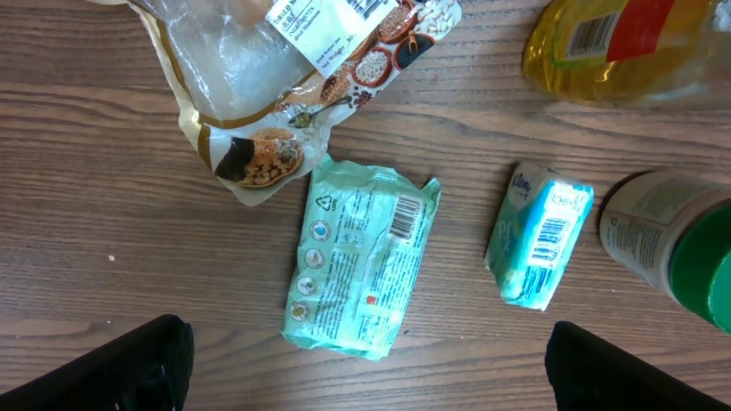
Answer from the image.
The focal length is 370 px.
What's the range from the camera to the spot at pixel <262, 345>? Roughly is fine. 11 in.
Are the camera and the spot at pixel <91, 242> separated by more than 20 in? Nope.
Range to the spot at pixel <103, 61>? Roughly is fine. 8 in.
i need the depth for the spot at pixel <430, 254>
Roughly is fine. 10 in.
